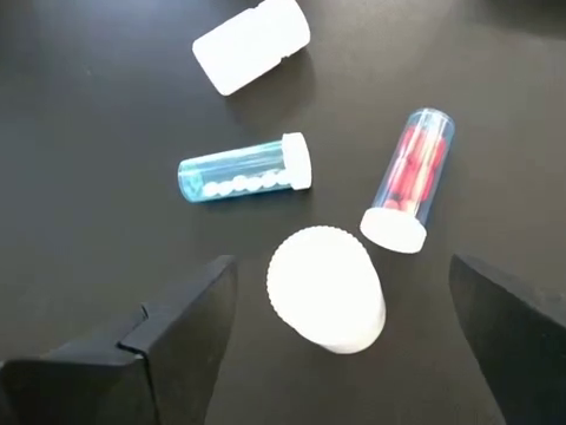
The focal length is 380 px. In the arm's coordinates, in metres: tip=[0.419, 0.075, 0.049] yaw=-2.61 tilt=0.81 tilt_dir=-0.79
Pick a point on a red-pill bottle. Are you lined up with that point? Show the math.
Red-pill bottle: at (410, 178)
Going straight down, the gripper lands at: (373, 305)
Gap right in the image: about 0.020 m
Gap up in the image: about 0.051 m
Image right, in the arm's axes = (cos(yaw), sin(yaw)) = (cos(-2.61), sin(-2.61)) = (-0.862, -0.507)
Image up, in the arm's axes = (-sin(yaw), cos(yaw)) = (0.507, -0.862)
Move = gap right * image right + gap up * image up = 0.020 * (-0.862, -0.507) + 0.051 * (0.507, -0.862) = (0.009, -0.054) m
Target = tip + move = (0.419, 0.075) + (0.009, -0.054) = (0.428, 0.021) m
Length of the move = sqrt(0.009^2 + (-0.054)^2) = 0.055 m
Lined up (within 0.02 m)? 0.055 >= 0.02, so no
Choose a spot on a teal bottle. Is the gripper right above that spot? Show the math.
Teal bottle: at (245, 174)
Going straight down, the gripper lands at: (373, 305)
Gap right in the image: about -0.058 m
Gap up in the image: about 0.064 m
Image right, in the arm's axes = (cos(yaw), sin(yaw)) = (cos(-2.61), sin(-2.61)) = (-0.862, -0.507)
Image up, in the arm's axes = (-sin(yaw), cos(yaw)) = (0.507, -0.862)
Move = gap right * image right + gap up * image up = -0.058 * (-0.862, -0.507) + 0.064 * (0.507, -0.862) = (0.082, -0.026) m
Target = tip + move = (0.419, 0.075) + (0.082, -0.026) = (0.501, 0.049) m
Length of the move = sqrt(0.082^2 + (-0.026)^2) = 0.086 m
Lined up (within 0.02 m)? 0.086 >= 0.02, so no
